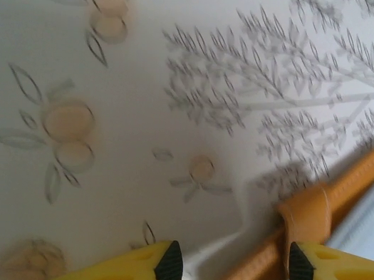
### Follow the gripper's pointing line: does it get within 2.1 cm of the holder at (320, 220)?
no

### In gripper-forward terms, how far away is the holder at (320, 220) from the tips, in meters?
0.012 m

